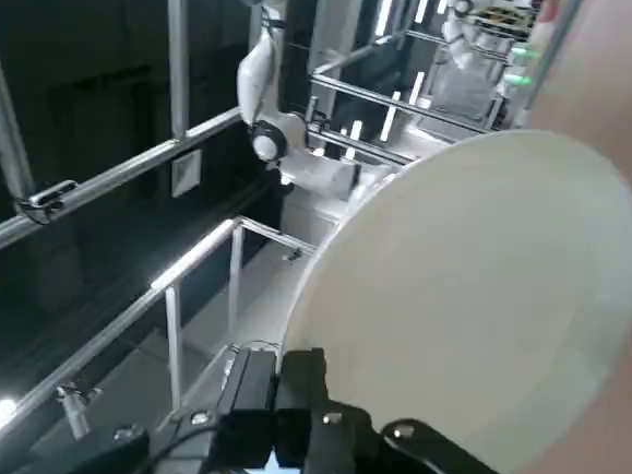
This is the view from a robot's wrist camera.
Which of the two, point <217, 184> or point <342, 113>, is further from the camera? point <342, 113>
Which of the two, point <181, 223> or point <370, 93>, is further from the camera? point <181, 223>
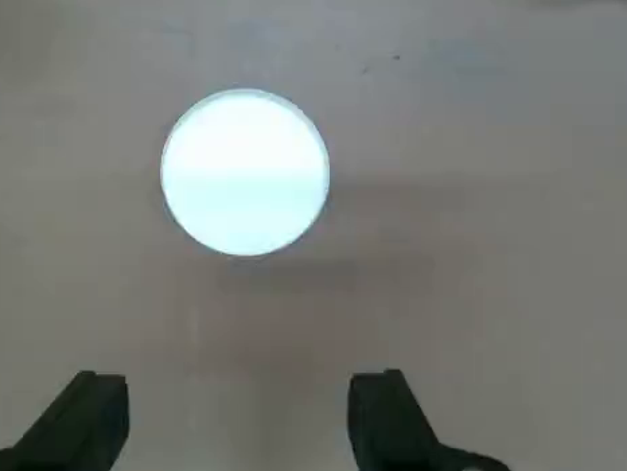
Which of the two, point <489, 405> or the white IKEA plate near <245, 171>, is further from the camera? point <489, 405>
